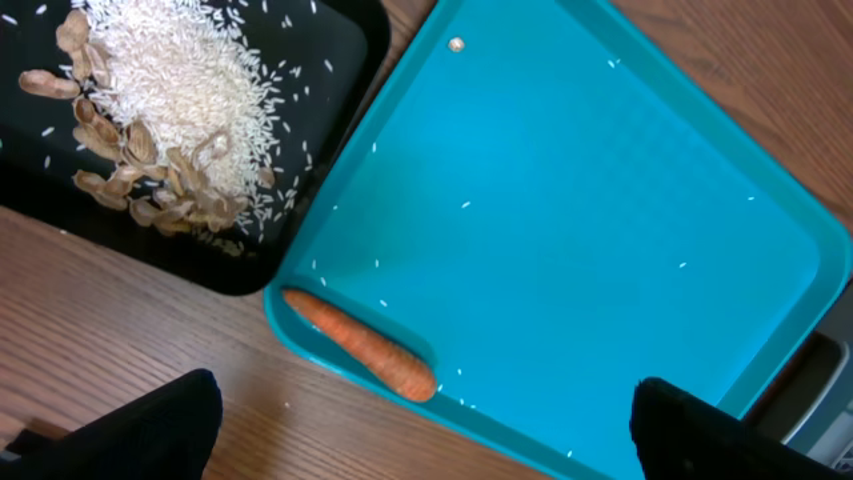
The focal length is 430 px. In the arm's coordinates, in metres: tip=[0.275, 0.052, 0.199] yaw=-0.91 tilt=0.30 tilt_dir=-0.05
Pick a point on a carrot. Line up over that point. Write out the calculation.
Carrot: pixel (392, 364)
Going straight down, the gripper lands at: (365, 223)
Gap right in the image ~ 0.015 m
Gap up in the image ~ -0.094 m
Image right, in the arm's axes = (cos(yaw), sin(yaw)) = (cos(-0.91), sin(-0.91)) = (0.614, -0.790)
Image up, in the arm's axes = (-sin(yaw), cos(yaw)) = (0.790, 0.614)
Move = gap right * image right + gap up * image up = 0.015 * (0.614, -0.790) + (-0.094) * (0.790, 0.614) = (-0.065, -0.070) m
Target = tip + move = (0.275, 0.052) + (-0.065, -0.070) = (0.210, -0.018) m
Distance to move = sqrt((-0.065)**2 + (-0.070)**2) = 0.096 m
Lined up before moving (within 0.02 m)? 0.096 >= 0.02, so no
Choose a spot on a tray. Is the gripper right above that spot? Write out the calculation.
Tray: pixel (561, 231)
Going straight down, the gripper lands at: (365, 223)
Gap right in the image ~ 0.142 m
Gap up in the image ~ -0.009 m
Image right, in the arm's axes = (cos(yaw), sin(yaw)) = (cos(-0.91), sin(-0.91)) = (0.614, -0.790)
Image up, in the arm's axes = (-sin(yaw), cos(yaw)) = (0.790, 0.614)
Move = gap right * image right + gap up * image up = 0.142 * (0.614, -0.790) + (-0.009) * (0.790, 0.614) = (0.080, -0.118) m
Target = tip + move = (0.275, 0.052) + (0.080, -0.118) = (0.355, -0.066) m
Distance to move = sqrt(0.080**2 + (-0.118)**2) = 0.143 m
Lined up (within 0.02 m)? 0.143 >= 0.02, so no
